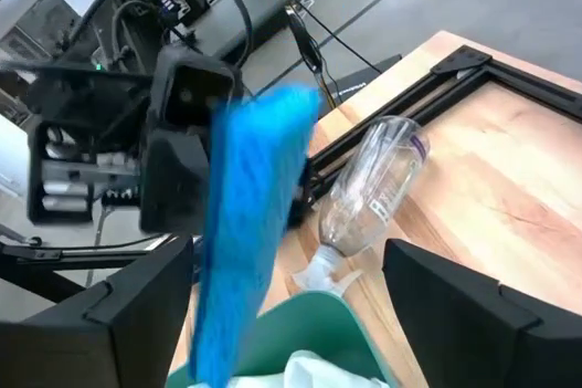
how much to move the arm left or right and up or down so it lines up with the sponge @ (245, 228)
=> Left: 0.5 inches / up: 0.3 inches.
